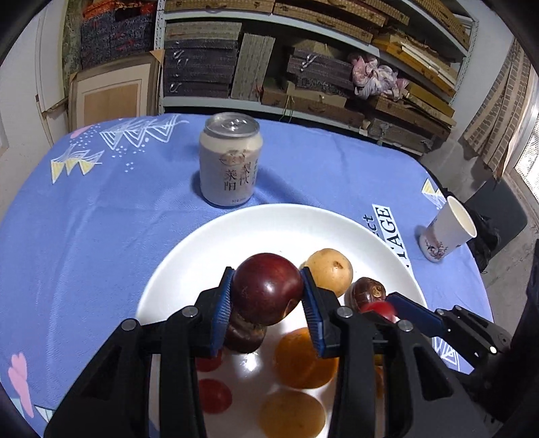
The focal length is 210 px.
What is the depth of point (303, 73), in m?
0.865
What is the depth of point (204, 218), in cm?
21.5
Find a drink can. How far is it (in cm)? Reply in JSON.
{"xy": [230, 158], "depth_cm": 17.9}
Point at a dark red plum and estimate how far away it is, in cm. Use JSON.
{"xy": [268, 289], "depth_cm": 9.1}
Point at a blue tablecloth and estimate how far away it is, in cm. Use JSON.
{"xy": [101, 219], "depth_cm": 18.3}
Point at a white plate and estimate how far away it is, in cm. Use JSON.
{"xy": [270, 225], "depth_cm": 19.2}
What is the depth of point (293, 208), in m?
0.199
